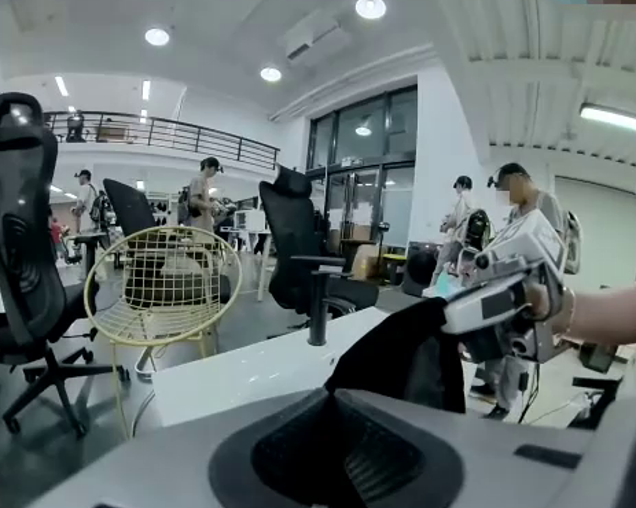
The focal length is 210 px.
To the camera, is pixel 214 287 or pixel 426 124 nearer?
pixel 214 287

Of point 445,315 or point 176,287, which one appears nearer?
point 445,315

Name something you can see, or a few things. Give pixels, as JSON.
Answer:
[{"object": "bag", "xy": [407, 356]}]

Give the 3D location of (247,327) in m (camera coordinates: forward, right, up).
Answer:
(1.602, -0.587, -0.595)

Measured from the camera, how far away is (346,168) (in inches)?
207.12

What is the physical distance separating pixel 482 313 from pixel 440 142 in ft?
14.379

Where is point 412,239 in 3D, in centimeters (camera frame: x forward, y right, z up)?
(370.7, 177.0, 30.5)

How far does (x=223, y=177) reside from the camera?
18.340 feet

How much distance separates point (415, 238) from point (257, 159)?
5.096m

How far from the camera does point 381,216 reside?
15.260 ft

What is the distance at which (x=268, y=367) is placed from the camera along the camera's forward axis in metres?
0.367

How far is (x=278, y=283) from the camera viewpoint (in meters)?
1.045

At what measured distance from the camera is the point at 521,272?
0.512 feet

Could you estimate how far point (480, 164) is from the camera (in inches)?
114.24

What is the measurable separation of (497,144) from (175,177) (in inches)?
272.27

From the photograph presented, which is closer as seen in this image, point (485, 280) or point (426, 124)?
point (485, 280)

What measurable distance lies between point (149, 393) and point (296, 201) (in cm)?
133.8

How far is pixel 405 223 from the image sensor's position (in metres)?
4.242
